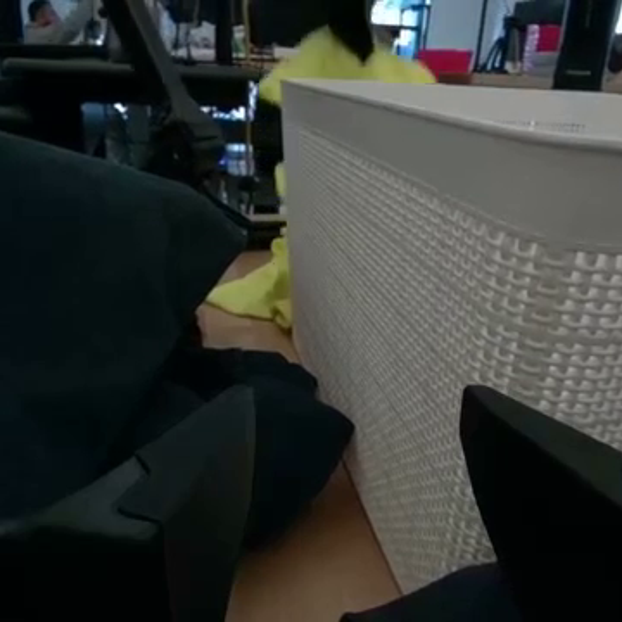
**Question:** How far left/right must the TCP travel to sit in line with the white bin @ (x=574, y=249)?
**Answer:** 5.4 cm right

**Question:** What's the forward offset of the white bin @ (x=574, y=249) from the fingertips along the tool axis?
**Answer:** 3.3 cm

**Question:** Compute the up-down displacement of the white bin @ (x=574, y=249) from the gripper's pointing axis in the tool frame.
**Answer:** 2.4 cm up

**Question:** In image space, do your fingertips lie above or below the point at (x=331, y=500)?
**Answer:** above

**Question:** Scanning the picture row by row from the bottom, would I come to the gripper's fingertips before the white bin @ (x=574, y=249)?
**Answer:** yes

